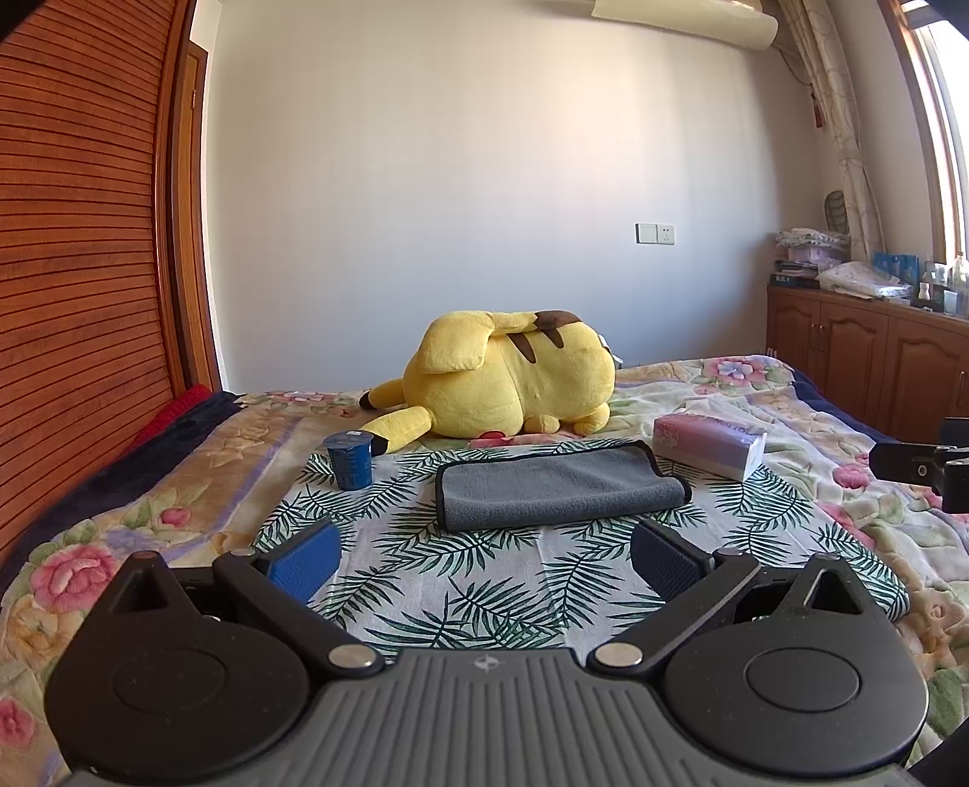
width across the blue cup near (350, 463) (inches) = 2
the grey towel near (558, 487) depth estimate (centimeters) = 53
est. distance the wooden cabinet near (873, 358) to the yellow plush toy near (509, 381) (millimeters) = 1299
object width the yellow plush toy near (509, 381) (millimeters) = 208
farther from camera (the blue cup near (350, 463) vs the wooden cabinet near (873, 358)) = wooden cabinet
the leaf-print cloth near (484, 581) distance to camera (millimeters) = 386
